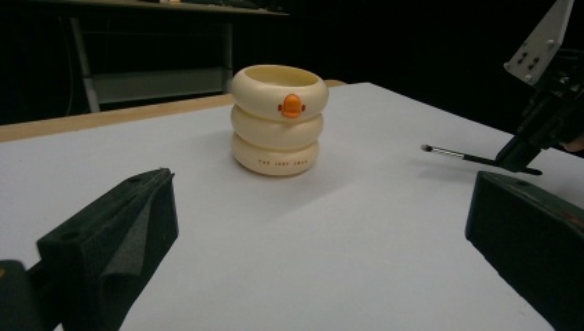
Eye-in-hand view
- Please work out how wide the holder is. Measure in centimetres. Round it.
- 10 centimetres.
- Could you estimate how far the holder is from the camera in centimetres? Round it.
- 29 centimetres.
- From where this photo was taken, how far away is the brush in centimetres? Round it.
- 38 centimetres.
